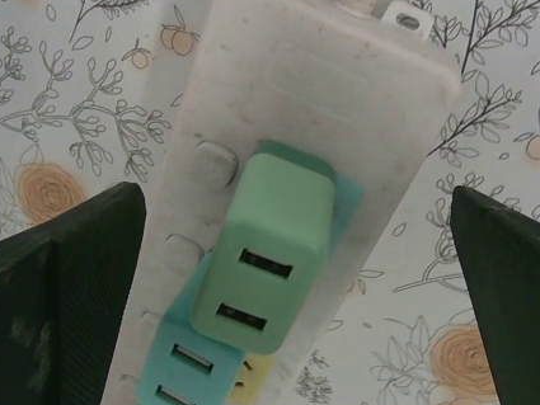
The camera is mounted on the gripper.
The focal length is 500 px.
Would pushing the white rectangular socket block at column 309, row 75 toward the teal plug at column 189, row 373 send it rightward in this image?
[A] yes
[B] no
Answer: B
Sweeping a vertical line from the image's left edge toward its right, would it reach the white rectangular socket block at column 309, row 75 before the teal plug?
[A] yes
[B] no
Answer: B
